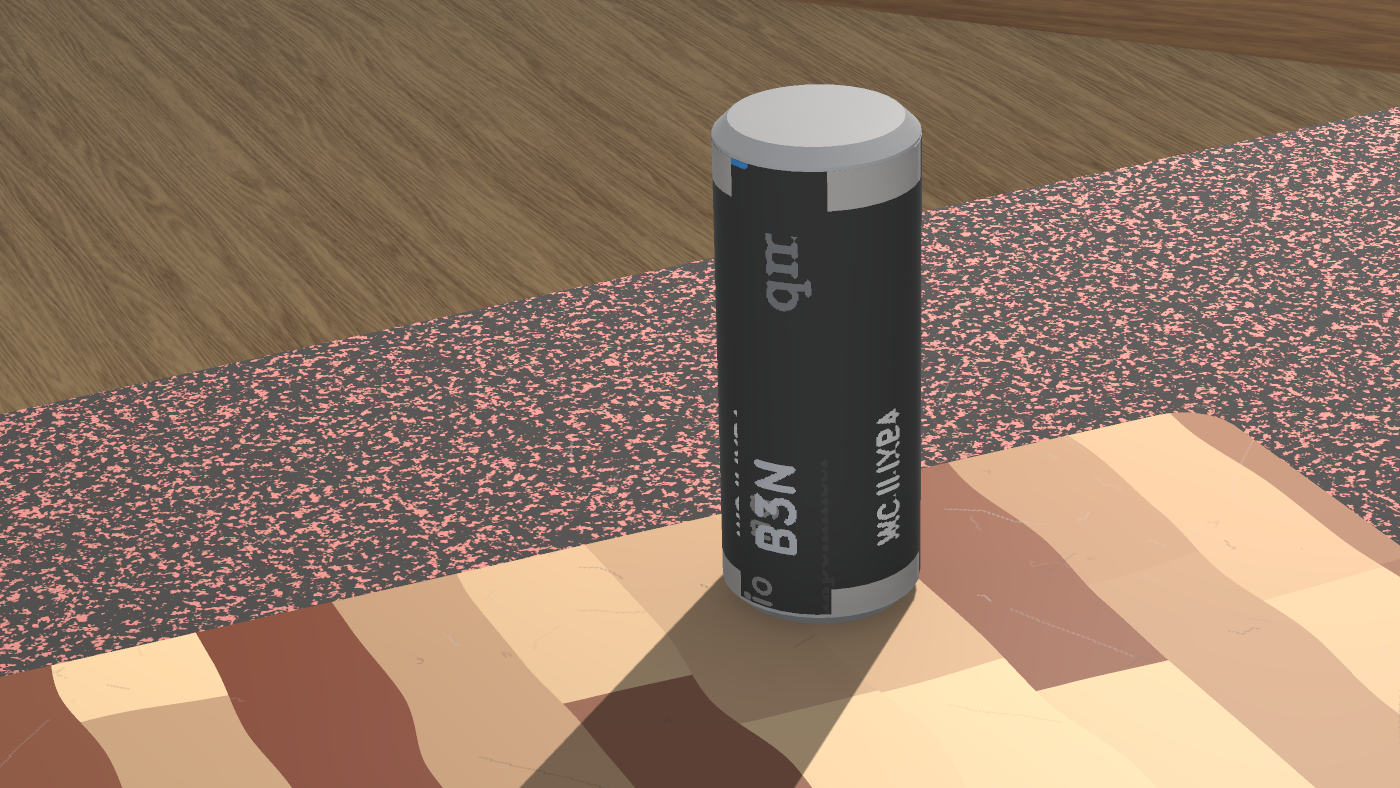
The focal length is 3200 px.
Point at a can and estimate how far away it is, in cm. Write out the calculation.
Pixel: (819, 349)
Edge pixels: (816, 84), (816, 623)
Span in pixels = 623 - 84 = 539 px
Actual span ≈ 14.0 cm
Depth = focal length × actual span / span in pixels = 3200 × 14.0 / 539 = 83.1 cm
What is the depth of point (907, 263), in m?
0.805
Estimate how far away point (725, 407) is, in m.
0.828
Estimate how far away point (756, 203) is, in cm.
79.1
